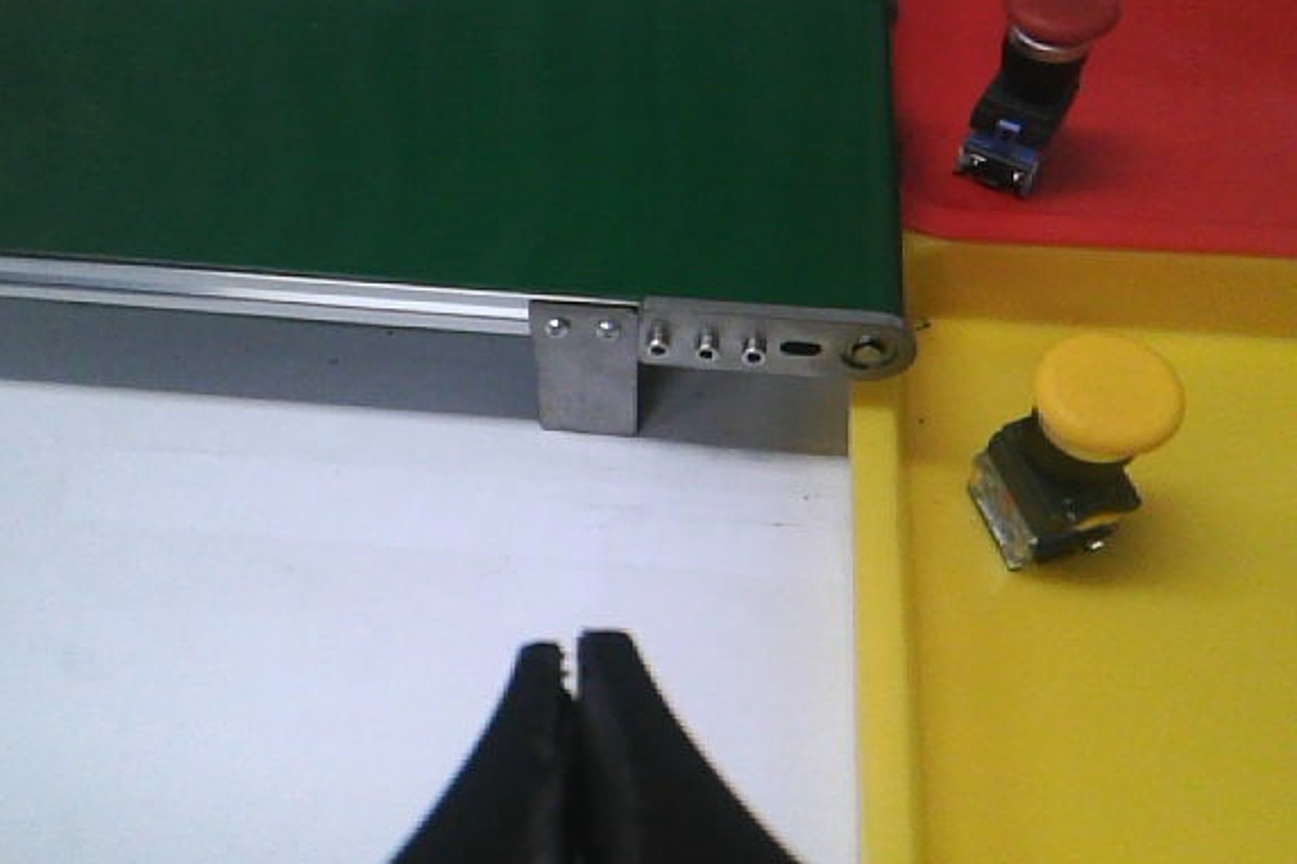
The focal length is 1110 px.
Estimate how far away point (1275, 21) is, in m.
0.487
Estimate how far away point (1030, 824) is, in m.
0.310
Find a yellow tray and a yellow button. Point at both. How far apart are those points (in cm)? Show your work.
Yellow tray: pixel (1078, 724), depth: about 32.4 cm
Yellow button: pixel (1107, 395), depth: about 29.5 cm
Offset across the image: about 9.4 cm
Depth offset = 32.4 - 29.5 = 2.9 cm
Total distance = sqrt(offset across the image^2 + depth offset^2) = sqrt(9.4^2 + 2.9^2) = 9.8 cm
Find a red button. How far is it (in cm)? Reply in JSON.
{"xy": [1062, 5], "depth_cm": 38.1}
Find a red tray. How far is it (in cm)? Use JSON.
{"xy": [1173, 157], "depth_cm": 44.5}
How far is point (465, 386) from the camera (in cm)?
40.1
